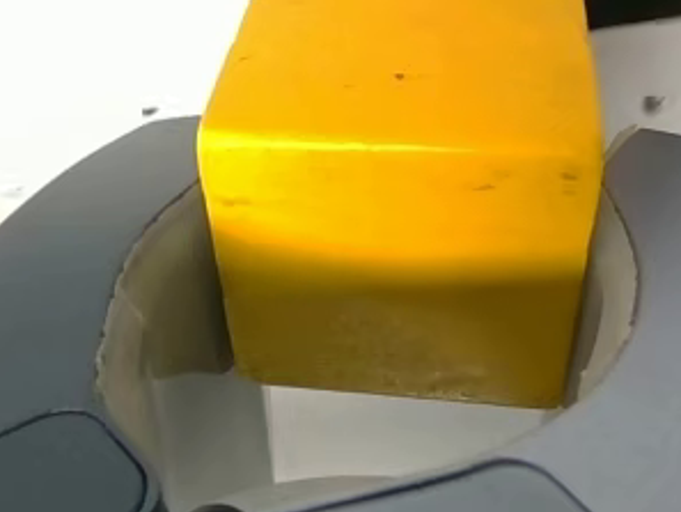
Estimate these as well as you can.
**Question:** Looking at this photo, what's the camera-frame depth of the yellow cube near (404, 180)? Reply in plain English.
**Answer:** From where the picture was taken, the yellow cube near (404, 180) is about 9.1cm away.

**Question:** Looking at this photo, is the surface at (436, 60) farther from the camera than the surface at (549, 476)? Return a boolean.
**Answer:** true

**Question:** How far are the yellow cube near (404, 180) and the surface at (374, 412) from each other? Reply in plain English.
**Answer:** distance from the yellow cube near (404, 180) to the surface at (374, 412) is roughly 20.4cm

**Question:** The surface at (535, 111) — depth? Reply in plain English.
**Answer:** The photo places the surface at (535, 111) at a depth of 9.0cm.

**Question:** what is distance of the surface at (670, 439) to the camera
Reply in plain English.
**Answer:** From the viewpoint of this photo, the surface at (670, 439) is 6.7cm away.

